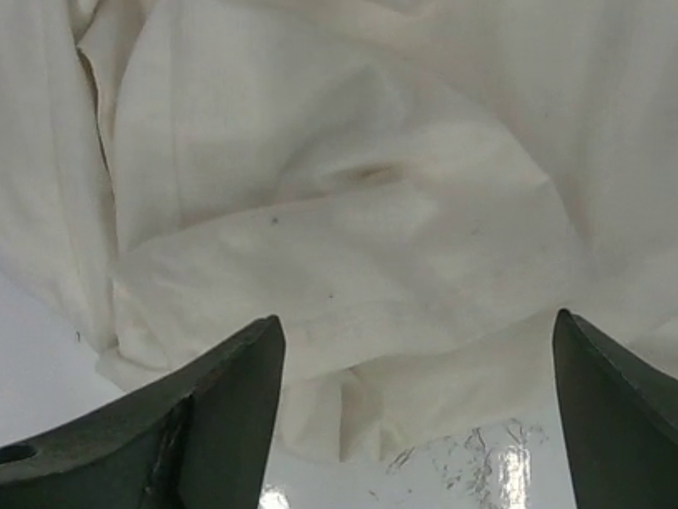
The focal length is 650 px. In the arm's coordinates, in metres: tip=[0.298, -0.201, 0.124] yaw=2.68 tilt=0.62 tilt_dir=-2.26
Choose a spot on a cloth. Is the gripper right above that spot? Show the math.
Cloth: pixel (635, 95)
Where the gripper would land: (374, 225)
Error right in the image ~ 0.102 m
Error up in the image ~ 0.047 m
Image right, in the arm's axes = (cos(yaw), sin(yaw)) = (cos(2.68), sin(2.68)) = (-0.895, 0.445)
Image up, in the arm's axes = (-sin(yaw), cos(yaw)) = (-0.445, -0.895)
Move = error right * image right + error up * image up = 0.102 * (-0.895, 0.445) + 0.047 * (-0.445, -0.895) = (-0.112, 0.003) m
New position = tip + move = (0.298, -0.201) + (-0.112, 0.003) = (0.186, -0.198) m
Distance to move = sqrt((-0.112)**2 + 0.003**2) = 0.112 m
Lined up (within 0.02 m)? 0.112 >= 0.02, so no
